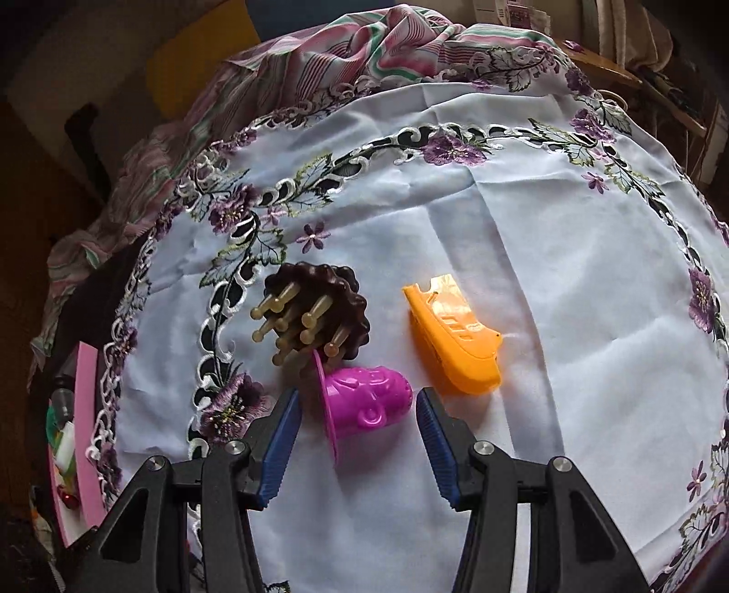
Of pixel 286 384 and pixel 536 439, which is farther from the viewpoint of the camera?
pixel 286 384

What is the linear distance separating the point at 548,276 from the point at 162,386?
0.304 m

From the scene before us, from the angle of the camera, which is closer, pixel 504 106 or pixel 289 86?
pixel 504 106

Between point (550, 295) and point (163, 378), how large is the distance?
0.979ft

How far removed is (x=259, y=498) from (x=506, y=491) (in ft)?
0.213

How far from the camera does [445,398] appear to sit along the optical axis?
14.0 centimetres

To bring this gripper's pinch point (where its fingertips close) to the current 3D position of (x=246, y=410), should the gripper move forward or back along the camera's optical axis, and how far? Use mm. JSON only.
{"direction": "forward", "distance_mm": 36}

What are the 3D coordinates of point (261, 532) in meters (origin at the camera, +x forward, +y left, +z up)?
(0.128, 0.060, -0.131)

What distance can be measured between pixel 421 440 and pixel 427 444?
3.8cm

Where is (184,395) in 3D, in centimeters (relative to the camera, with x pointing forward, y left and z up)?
(18.4, 13.6, -6.0)

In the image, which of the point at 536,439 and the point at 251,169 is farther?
the point at 251,169

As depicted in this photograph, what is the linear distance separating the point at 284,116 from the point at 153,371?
1.206 feet

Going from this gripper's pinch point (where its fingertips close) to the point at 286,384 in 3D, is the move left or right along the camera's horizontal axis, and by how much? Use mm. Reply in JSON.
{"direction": "left", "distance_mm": 46}

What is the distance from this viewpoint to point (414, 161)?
220 millimetres

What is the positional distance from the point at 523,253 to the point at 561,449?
121 mm

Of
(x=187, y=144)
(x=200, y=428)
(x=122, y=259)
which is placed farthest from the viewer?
(x=187, y=144)

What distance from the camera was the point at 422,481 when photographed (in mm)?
123

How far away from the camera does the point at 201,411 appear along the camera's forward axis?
17.3cm

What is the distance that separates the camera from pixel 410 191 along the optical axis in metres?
0.204

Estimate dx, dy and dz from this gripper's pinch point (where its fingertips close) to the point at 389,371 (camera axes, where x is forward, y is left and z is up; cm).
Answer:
(0.2, -1.4, 1.1)

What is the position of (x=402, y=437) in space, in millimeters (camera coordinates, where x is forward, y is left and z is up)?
(137, -23, -62)

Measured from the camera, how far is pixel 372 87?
0.890 feet

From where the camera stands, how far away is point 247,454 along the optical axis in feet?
0.239

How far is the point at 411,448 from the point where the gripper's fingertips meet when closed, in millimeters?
41

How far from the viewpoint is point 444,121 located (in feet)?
0.728

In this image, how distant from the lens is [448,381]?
144 millimetres

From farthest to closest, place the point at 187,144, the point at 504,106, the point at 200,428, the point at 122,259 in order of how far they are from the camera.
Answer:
the point at 187,144 > the point at 122,259 > the point at 504,106 > the point at 200,428
